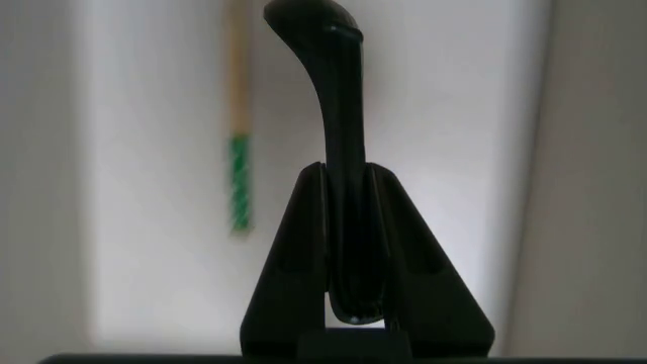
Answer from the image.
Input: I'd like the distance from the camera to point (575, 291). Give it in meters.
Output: 0.200m
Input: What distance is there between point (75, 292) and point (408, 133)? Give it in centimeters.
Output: 27.1cm
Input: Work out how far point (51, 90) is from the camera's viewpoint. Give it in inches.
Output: 8.2in
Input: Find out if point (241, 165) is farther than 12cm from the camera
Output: yep
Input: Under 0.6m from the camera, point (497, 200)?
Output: yep
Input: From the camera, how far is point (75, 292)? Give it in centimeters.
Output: 23.8cm
